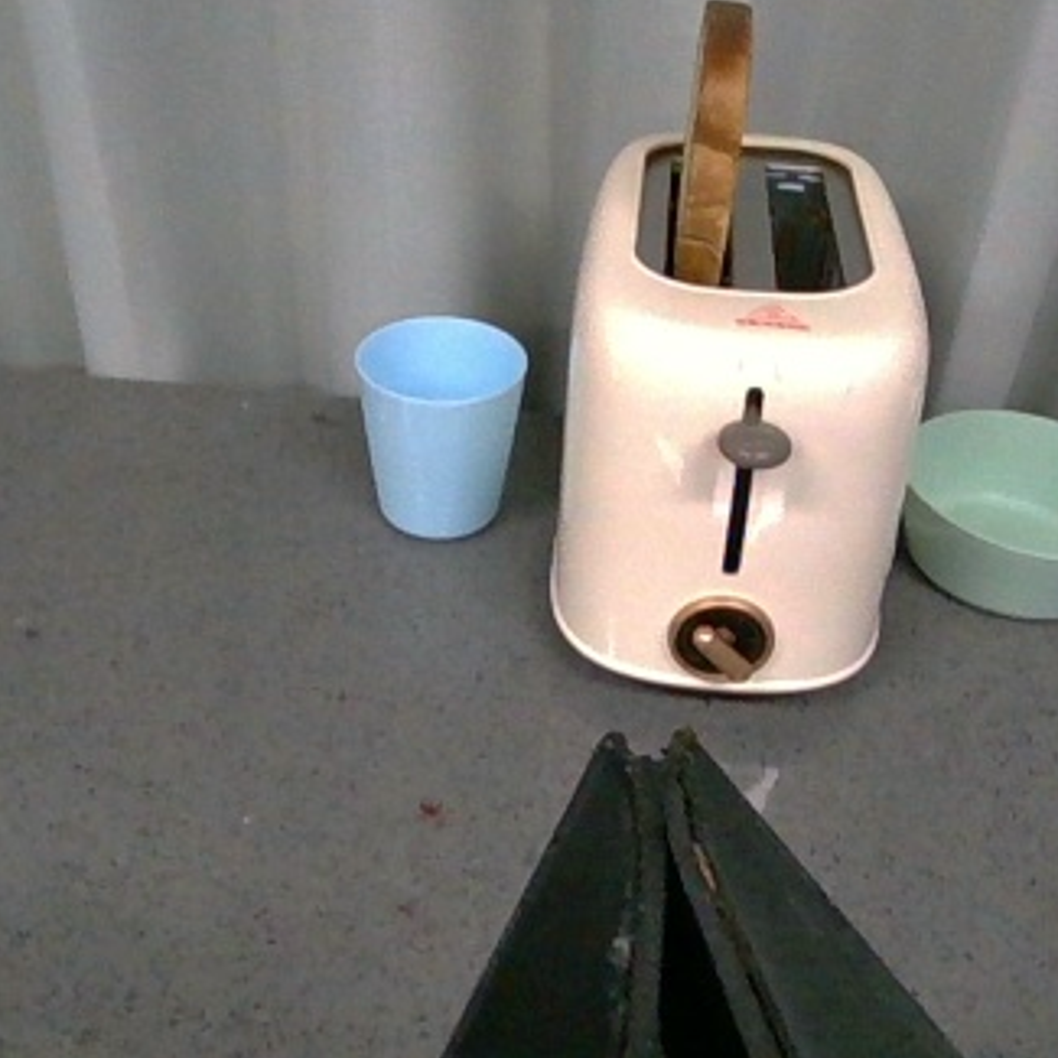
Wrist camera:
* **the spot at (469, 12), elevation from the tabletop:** 215 mm
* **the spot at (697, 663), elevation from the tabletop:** 33 mm
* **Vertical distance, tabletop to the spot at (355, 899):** 0 mm
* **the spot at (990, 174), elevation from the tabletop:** 161 mm
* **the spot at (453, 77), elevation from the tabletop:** 185 mm
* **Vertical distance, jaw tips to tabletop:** 287 mm
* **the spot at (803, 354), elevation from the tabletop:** 162 mm
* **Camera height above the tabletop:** 362 mm
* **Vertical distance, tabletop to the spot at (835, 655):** 34 mm
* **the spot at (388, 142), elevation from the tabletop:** 155 mm
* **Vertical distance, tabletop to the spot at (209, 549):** 0 mm
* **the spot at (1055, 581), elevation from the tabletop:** 28 mm
